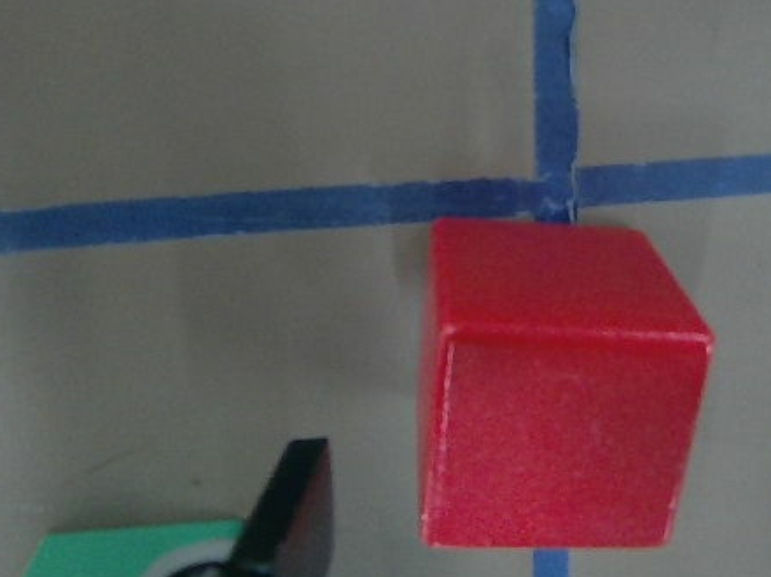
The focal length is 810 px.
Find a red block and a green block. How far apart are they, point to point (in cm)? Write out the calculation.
Red block: pixel (567, 345), depth: about 14.2 cm
Green block: pixel (93, 558), depth: about 19.1 cm
Offset in the image plane: about 12.4 cm
Depth offset = 19.1 - 14.2 = 4.9 cm
Total distance = sqrt(offset in the image plane^2 + depth offset^2) = sqrt(12.4^2 + 4.9^2) = 13.3 cm
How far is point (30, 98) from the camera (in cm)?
16.4
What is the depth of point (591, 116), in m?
0.179
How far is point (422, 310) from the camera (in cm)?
19.0
